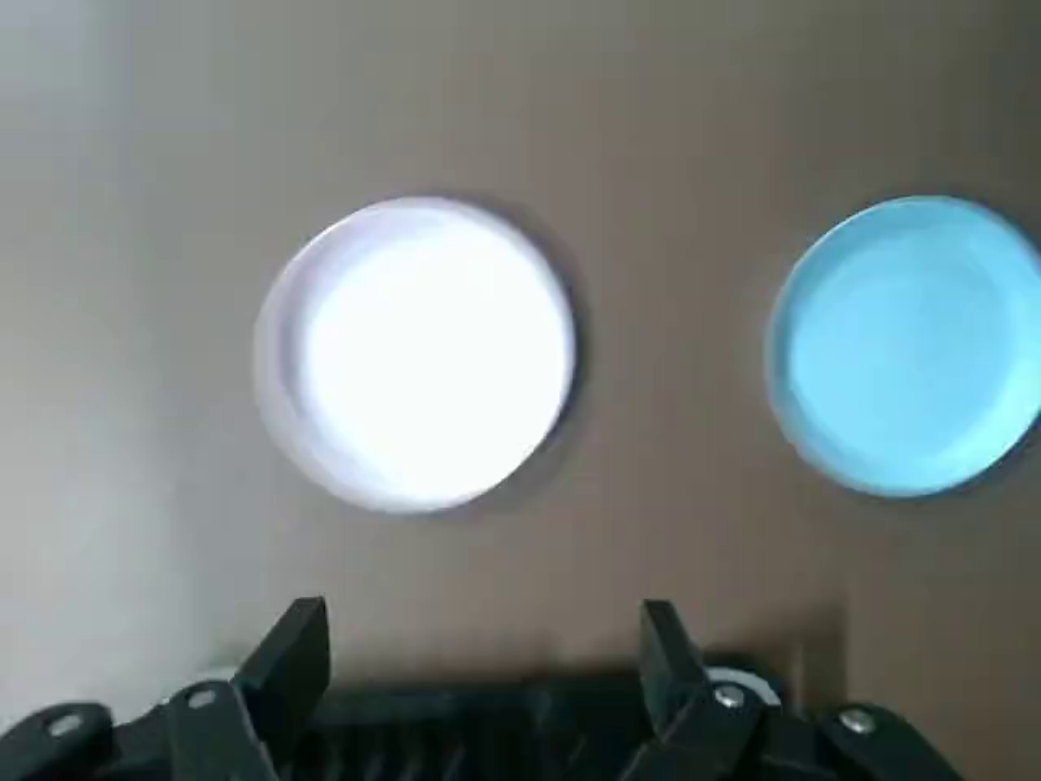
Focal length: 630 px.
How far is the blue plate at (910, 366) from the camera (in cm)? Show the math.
Real size: about 19.4 cm
Edges: (902, 197), (902, 497)
Size in pixels = 497 - 197 = 300 px
Distance from the camera = focal length * real size / size in pixels = 630 * 19.4 / 300 = 40.7 cm
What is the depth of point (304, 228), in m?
0.40
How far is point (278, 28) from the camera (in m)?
0.38
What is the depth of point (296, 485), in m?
0.41
